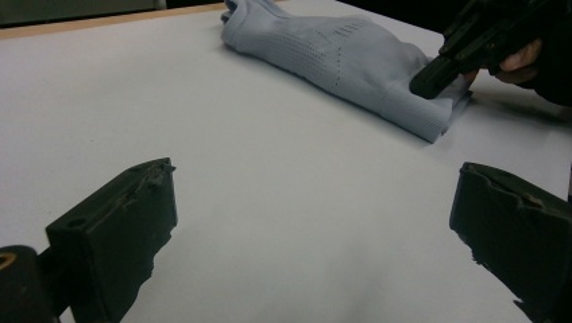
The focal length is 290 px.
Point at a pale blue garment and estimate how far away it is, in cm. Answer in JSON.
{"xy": [341, 51], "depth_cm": 29.0}
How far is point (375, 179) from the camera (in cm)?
21.2
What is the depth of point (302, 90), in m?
0.30
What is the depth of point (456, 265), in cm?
16.5
